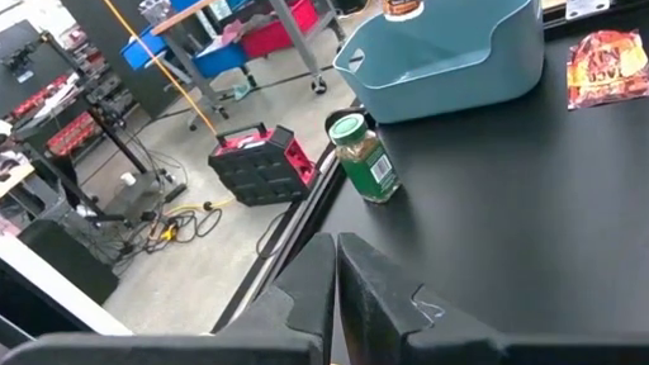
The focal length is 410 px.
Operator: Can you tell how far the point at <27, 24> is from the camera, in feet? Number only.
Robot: 9.1
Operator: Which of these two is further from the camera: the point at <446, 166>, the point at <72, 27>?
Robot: point at <72, 27>
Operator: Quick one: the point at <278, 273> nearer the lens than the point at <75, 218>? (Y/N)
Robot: Y
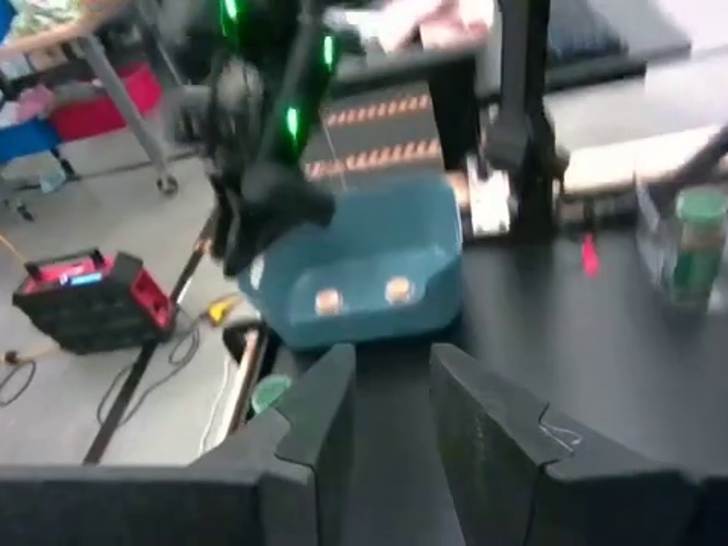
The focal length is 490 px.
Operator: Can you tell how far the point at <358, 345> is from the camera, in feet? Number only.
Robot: 2.1
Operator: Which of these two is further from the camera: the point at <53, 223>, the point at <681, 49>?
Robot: point at <53, 223>
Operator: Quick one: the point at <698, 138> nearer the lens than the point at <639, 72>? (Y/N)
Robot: Y
